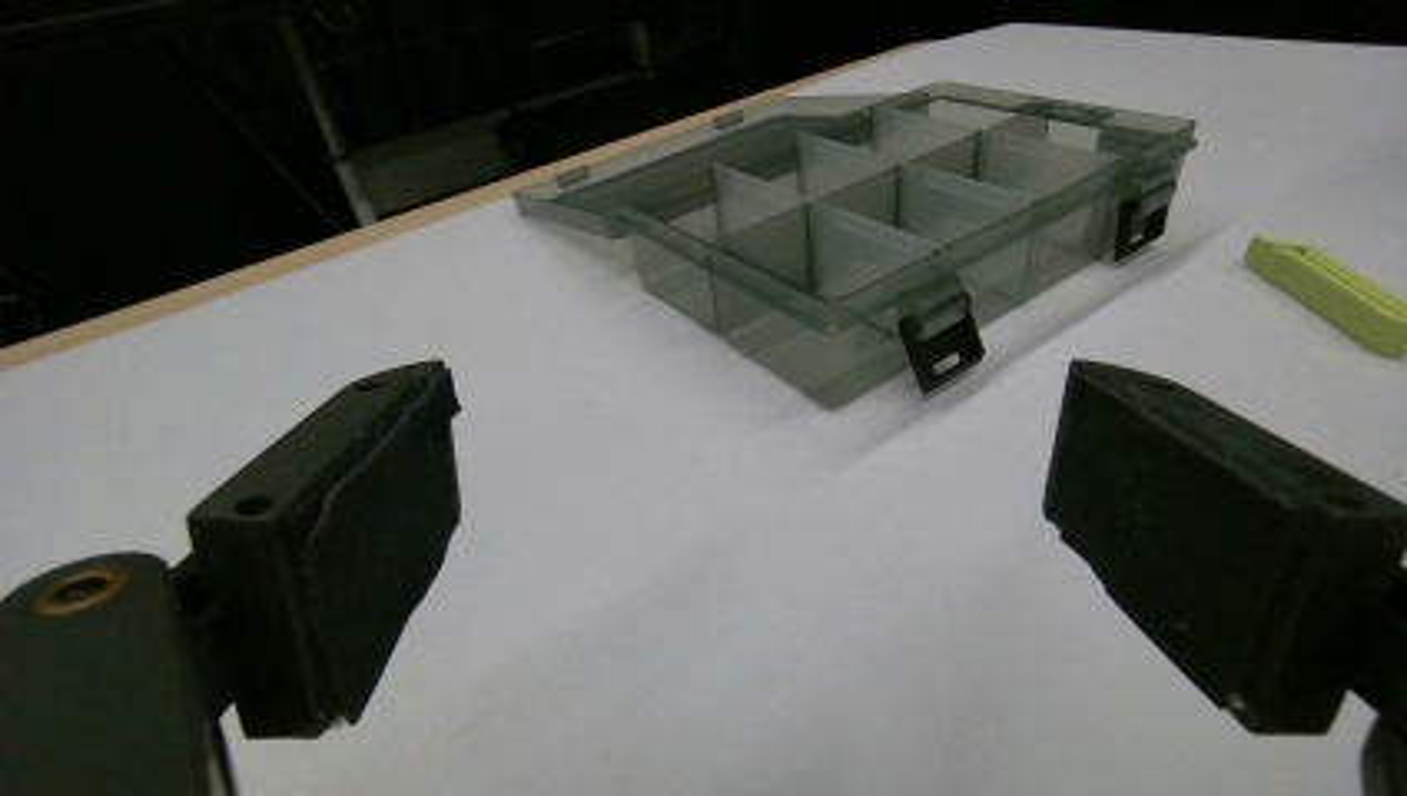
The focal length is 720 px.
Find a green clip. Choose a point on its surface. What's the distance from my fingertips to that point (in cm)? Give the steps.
Where the fingertips would meet: pixel (767, 411), depth ~ 11.2 cm
Green clip: pixel (1335, 290), depth ~ 23.3 cm
Forward = object depth - fingertip depth = 23.3 - 11.2 = 12.1 cm
Right of the fingertips ~ 19.6 cm
Down from the fingertips ~ -3.7 cm
Total distance = sqrt(forward**2 + right**2 + down**2) = sqrt(12.1**2 + 19.6**2 + (-3.7)**2) = 23.3 cm
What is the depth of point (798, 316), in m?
0.218
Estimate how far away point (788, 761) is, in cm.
14.6
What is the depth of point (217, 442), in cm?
26.4
